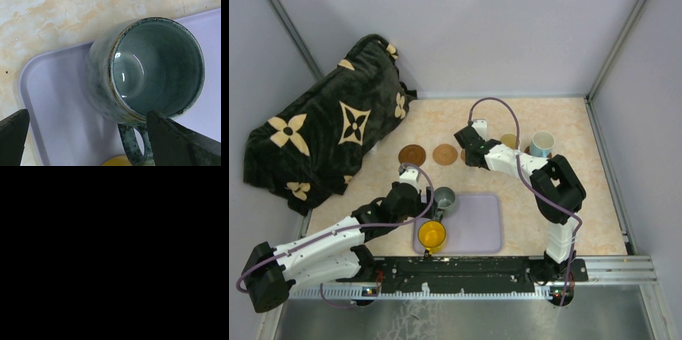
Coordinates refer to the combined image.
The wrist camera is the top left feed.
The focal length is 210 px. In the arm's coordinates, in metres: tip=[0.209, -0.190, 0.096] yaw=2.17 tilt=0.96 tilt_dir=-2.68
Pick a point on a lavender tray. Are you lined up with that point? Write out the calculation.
Lavender tray: pixel (57, 137)
Going straight down, the gripper lands at: (75, 112)
Error right in the picture ≈ -0.019 m
Error up in the picture ≈ -0.027 m
Picture right, in the arm's axes = (cos(yaw), sin(yaw)) = (cos(2.17), sin(2.17)) = (-0.564, 0.826)
Picture up, in the arm's axes = (-sin(yaw), cos(yaw)) = (-0.826, -0.564)
Move = error right × picture right + error up × picture up = -0.019 × (-0.564, 0.826) + (-0.027) × (-0.826, -0.564) = (0.033, 0.000) m
New position = tip + move = (0.209, -0.190) + (0.033, 0.000) = (0.242, -0.190) m
Length of the move = √(0.033² + 0.000²) = 0.033 m
Lined up (within 0.02 m)? 0.033 ≥ 0.02, so no
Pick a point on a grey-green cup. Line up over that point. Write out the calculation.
Grey-green cup: pixel (153, 67)
Going straight down, the gripper lands at: (75, 112)
Error right in the picture ≈ 0.082 m
Error up in the picture ≈ 0.047 m
Picture right, in the arm's axes = (cos(yaw), sin(yaw)) = (cos(2.17), sin(2.17)) = (-0.564, 0.826)
Picture up, in the arm's axes = (-sin(yaw), cos(yaw)) = (-0.826, -0.564)
Move = error right × picture right + error up × picture up = 0.082 × (-0.564, 0.826) + 0.047 × (-0.826, -0.564) = (-0.085, 0.041) m
New position = tip + move = (0.209, -0.190) + (-0.085, 0.041) = (0.124, -0.149) m
Length of the move = √((-0.085)² + 0.041²) = 0.094 m
Lined up to begin with (within 0.02 m)? 0.094 ≥ 0.02, so no
